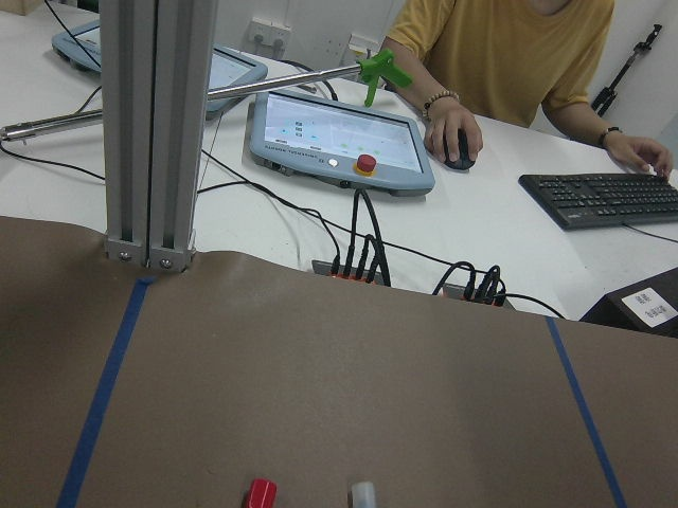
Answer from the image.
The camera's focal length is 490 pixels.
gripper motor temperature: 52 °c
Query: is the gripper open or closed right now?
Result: can't tell for sure from this view
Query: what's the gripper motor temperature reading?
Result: 52 °c
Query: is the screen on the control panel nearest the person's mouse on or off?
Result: it's on, with a bright display showing.
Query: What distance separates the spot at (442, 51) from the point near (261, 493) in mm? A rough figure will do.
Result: roughly 1098 millimeters
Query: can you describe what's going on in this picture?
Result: someone in a yellow t-shirt is sitting at a white desk, using a mouse and keyboard next to some tablet-like control panels. in front of the desk is a brown surface marked with blue strips, with a metal post standing at its edge. a red object and a whitish one poke in at the bottom of the view.
